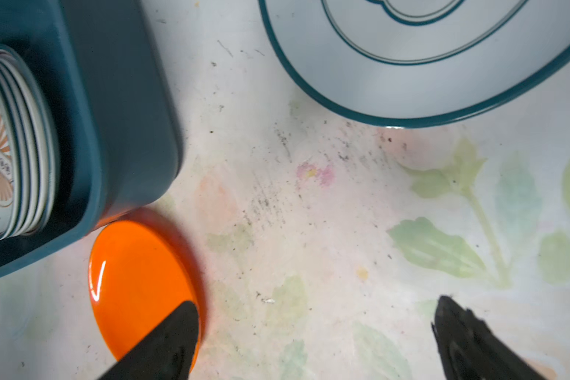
(1) Should a person facing the camera turn left to look at the orange plate located at (140,284)?
Solution: No.
(2) If the camera pans steadily, which direction, right or left, makes the orange plate located at (140,284) drop out of view soonest?
Solution: Right.
